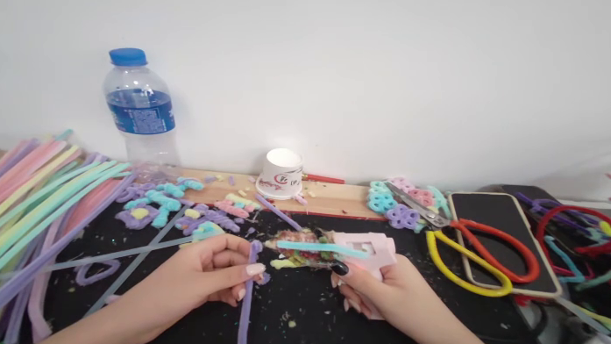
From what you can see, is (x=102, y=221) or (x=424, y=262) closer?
(x=102, y=221)

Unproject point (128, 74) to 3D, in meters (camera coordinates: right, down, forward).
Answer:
(-0.179, -0.131, 0.254)

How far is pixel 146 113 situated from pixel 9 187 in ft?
0.59

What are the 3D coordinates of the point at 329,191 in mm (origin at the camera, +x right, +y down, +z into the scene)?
(35, 38, 435)

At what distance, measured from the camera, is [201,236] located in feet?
1.04

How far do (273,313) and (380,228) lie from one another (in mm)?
193

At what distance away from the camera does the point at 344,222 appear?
38.5 cm

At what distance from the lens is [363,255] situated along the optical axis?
244 millimetres

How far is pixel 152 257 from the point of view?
29.6 cm

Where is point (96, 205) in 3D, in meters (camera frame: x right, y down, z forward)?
(-0.259, 0.056, 0.325)

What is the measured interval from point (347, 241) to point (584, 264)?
1.055 feet

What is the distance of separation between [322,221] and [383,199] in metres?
0.10

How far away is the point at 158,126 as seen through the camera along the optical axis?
293 millimetres

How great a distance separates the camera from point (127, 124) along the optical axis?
0.28 m

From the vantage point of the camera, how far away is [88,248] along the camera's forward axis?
11.47 inches

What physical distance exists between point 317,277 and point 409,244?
5.47 inches

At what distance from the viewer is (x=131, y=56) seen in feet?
0.78

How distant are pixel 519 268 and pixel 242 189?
35.4 cm

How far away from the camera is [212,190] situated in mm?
399
